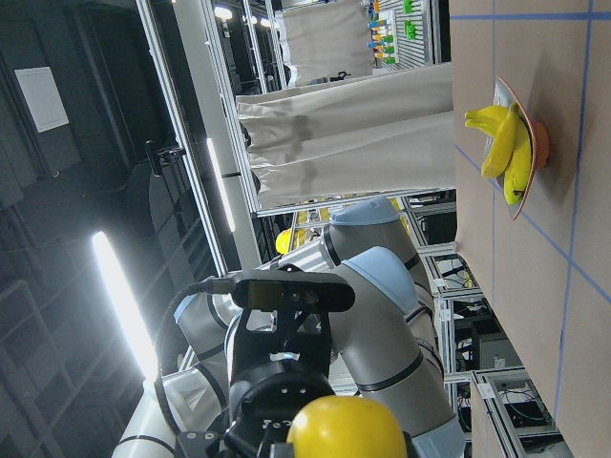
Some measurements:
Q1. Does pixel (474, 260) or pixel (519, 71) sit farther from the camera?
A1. pixel (474, 260)

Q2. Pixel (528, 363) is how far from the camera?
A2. roughly 109.9 centimeters

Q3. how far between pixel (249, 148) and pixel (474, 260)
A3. roughly 113.4 centimeters

